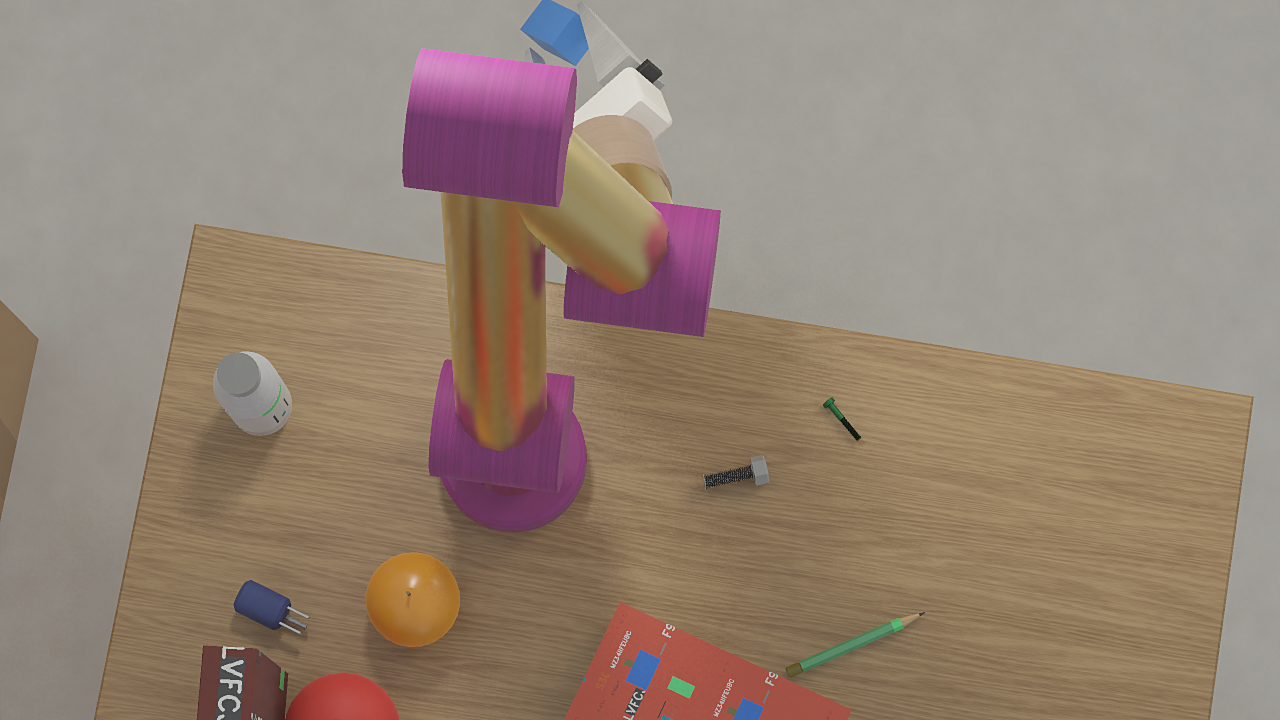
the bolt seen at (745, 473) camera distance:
2.4 metres.
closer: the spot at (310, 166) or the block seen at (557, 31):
The block seen at (557, 31).
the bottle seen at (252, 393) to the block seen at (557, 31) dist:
0.3 metres.
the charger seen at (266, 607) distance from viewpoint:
2.3 metres.
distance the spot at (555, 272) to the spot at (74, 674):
0.6 metres.
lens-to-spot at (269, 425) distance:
2.3 metres.
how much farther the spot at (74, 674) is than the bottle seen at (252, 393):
0.8 metres.
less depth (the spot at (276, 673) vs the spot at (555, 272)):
The spot at (276, 673).
